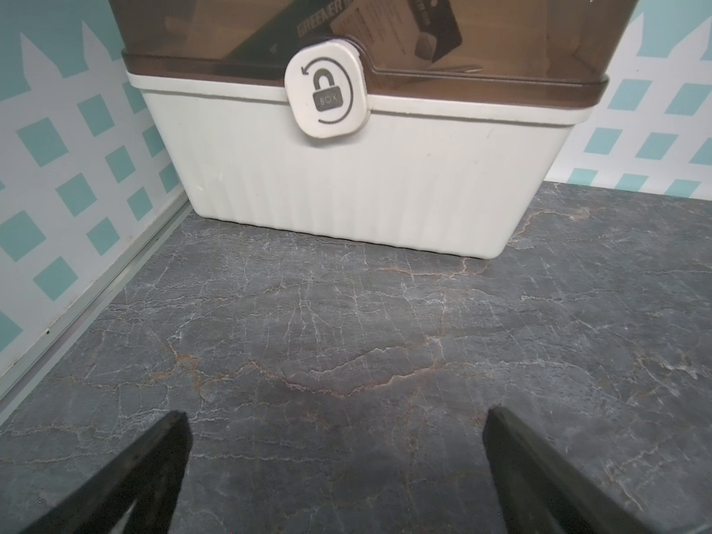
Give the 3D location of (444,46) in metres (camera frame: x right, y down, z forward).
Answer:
(0.048, -0.113, 0.165)

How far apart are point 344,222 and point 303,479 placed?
0.585 feet

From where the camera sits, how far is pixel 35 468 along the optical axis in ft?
0.51

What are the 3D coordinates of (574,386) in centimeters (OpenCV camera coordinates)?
(14.5, 7.4, 21.3)

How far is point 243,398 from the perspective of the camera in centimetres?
18.9

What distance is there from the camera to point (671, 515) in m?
0.17

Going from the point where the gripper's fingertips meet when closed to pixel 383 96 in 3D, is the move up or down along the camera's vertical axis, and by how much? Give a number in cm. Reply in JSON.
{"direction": "up", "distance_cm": 14.6}

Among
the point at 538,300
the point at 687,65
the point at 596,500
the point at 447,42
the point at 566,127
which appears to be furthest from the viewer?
the point at 687,65

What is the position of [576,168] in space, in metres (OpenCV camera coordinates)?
(0.292, -0.124, 0.418)

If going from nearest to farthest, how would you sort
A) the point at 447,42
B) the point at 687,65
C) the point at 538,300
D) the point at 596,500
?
the point at 596,500
the point at 447,42
the point at 538,300
the point at 687,65

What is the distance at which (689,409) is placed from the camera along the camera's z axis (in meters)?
0.21

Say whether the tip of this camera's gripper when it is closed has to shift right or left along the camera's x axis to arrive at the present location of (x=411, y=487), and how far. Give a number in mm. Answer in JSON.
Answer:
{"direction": "right", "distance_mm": 36}

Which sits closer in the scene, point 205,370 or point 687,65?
point 205,370

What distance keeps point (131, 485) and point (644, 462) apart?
0.827ft

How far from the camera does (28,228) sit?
0.23m

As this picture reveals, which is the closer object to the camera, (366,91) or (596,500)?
(596,500)

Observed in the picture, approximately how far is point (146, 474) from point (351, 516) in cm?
11.7

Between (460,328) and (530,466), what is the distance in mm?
163

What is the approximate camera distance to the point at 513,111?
181 mm

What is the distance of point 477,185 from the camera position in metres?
0.22

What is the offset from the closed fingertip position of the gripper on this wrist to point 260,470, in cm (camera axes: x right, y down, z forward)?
(-4.7, 5.7, 6.8)

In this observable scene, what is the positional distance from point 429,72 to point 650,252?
0.30 m

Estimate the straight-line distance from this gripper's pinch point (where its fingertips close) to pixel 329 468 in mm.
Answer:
92

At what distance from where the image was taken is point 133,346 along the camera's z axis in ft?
0.68

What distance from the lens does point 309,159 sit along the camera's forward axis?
0.728 ft

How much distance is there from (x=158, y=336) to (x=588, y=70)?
311mm

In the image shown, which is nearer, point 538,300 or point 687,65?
point 538,300
